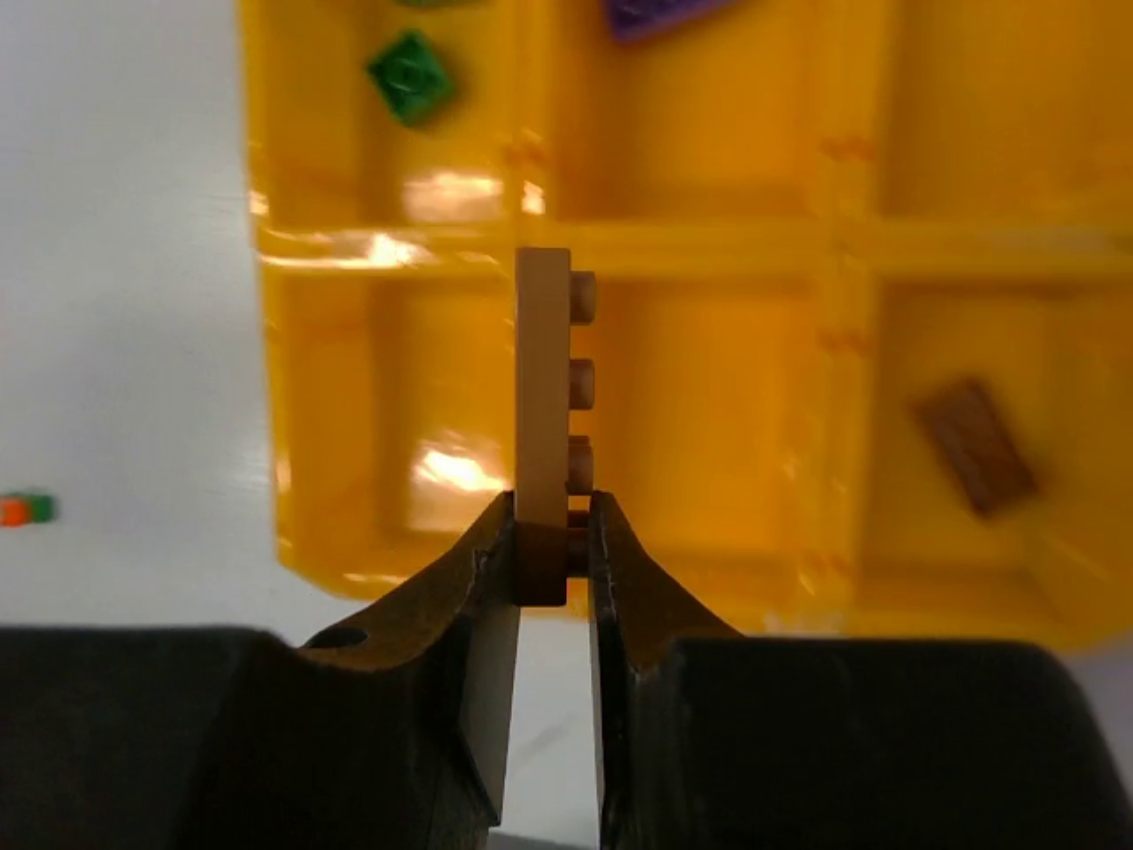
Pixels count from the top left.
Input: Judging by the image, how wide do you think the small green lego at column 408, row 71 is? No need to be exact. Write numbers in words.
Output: three centimetres
